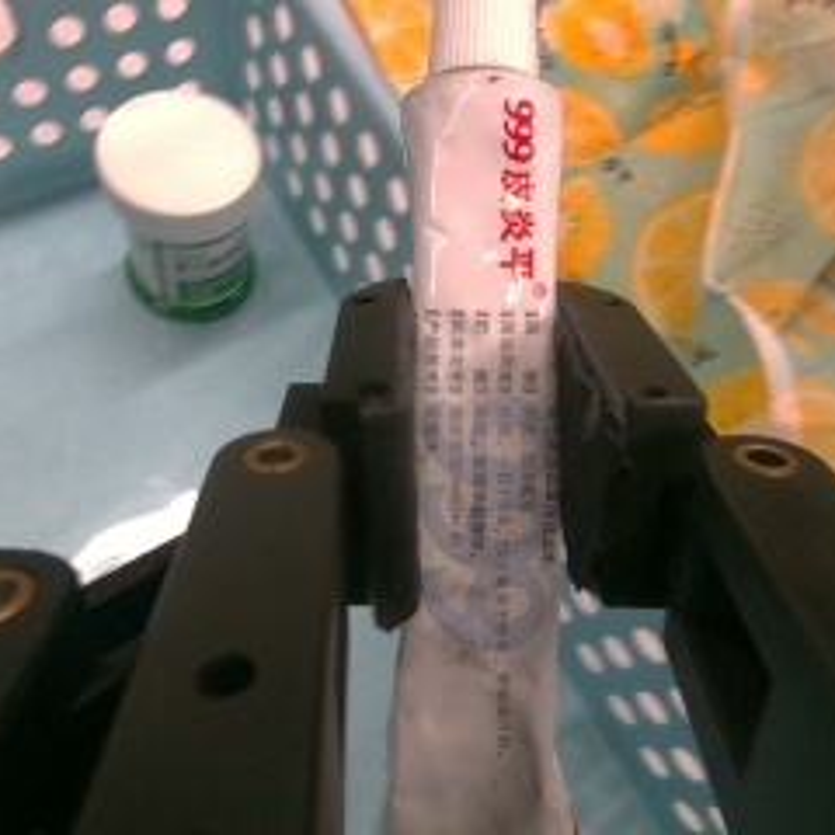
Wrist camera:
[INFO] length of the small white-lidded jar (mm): 64
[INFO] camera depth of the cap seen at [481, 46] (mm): 92
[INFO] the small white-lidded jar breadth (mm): 34
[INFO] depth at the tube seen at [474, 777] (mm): 94
